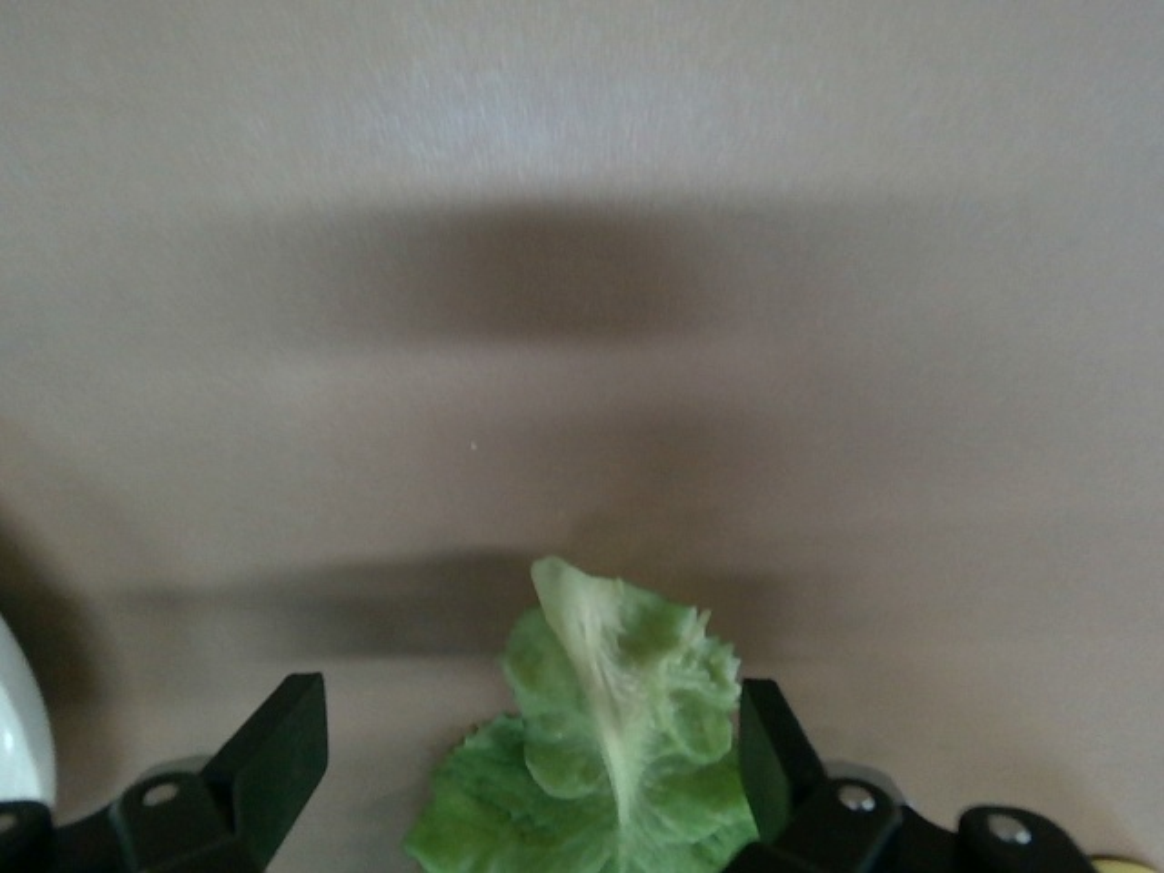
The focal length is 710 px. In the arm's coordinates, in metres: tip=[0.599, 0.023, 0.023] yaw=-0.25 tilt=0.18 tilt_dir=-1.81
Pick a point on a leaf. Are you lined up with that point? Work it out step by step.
Leaf: at (608, 746)
Where the gripper would land: (543, 656)
Gap right in the image ≈ 0.016 m
Gap up in the image ≈ -0.019 m
Image right, in the arm's axes = (cos(yaw), sin(yaw)) = (cos(-0.25), sin(-0.25)) = (0.969, -0.247)
Image up, in the arm's axes = (-sin(yaw), cos(yaw)) = (0.247, 0.969)
Move = gap right × image right + gap up × image up = 0.016 × (0.969, -0.247) + (-0.019) × (0.247, 0.969) = (0.011, -0.022) m
Goal = tip + move = (0.599, 0.023) + (0.011, -0.022) = (0.610, 0.001) m
Distance to move = √(0.011² + (-0.022)²) = 0.025 m
Lined up (within 0.02 m)? 0.025 ≥ 0.02, so no
